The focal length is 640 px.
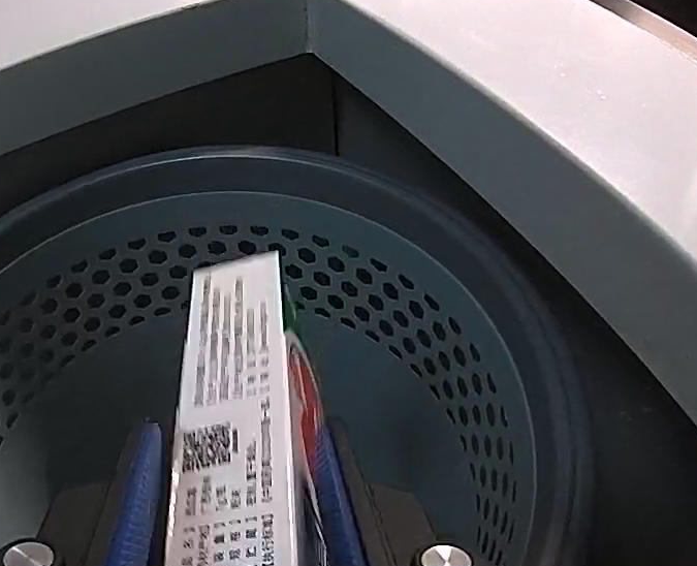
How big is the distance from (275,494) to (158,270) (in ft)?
0.705

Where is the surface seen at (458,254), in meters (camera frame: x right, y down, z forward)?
(0.041, -0.010, 0.232)

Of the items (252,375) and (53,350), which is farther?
(53,350)

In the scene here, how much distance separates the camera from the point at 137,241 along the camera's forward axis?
11.19 inches

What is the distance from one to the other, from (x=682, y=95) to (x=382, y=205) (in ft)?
0.404

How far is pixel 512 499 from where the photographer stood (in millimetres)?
205

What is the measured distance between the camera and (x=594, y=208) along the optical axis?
15.6 cm

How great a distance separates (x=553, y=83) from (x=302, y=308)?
0.177m

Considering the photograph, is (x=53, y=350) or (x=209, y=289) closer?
(x=209, y=289)

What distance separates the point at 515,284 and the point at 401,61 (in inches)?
3.36

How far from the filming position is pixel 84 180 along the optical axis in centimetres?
25.6

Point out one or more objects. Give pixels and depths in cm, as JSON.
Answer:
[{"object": "carton", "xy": [232, 428], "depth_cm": 11.4}]

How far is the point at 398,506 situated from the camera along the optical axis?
91 mm

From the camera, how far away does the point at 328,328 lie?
317 millimetres

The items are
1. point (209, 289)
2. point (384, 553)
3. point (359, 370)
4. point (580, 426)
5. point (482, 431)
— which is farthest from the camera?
point (359, 370)

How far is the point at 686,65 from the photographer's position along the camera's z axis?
0.197m

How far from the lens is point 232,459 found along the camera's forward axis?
0.360 feet

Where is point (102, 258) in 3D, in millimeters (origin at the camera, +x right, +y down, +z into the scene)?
(-114, -12, 281)
